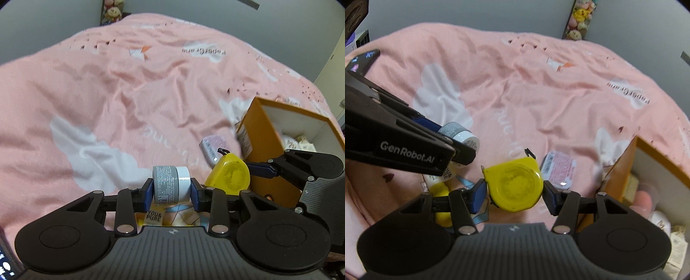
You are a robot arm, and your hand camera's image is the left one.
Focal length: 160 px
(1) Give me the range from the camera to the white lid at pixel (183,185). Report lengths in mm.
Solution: Approx. 139 millimeters
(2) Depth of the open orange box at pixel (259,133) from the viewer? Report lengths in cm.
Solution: Approx. 26.2 centimeters
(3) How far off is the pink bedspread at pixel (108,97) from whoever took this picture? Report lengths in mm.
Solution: Approx. 251 millimeters
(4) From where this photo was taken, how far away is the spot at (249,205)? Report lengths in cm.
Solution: Approx. 7.6 centimeters
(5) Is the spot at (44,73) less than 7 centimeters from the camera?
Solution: No
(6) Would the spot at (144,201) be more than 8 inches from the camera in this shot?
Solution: No
